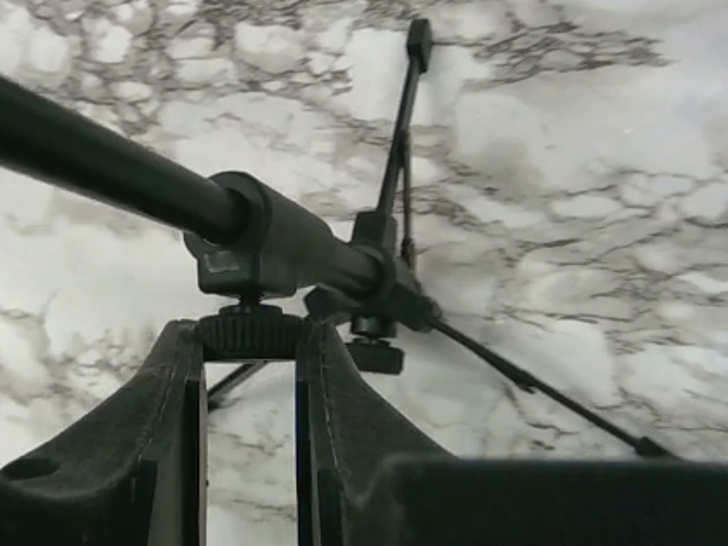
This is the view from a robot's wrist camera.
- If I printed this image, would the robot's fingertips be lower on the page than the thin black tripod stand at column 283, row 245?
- Yes
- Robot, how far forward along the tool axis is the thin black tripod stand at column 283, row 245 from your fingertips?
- 0.6 centimetres
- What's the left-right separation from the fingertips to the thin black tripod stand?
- Right by 0.5 centimetres
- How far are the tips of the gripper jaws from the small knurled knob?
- 1.9 centimetres
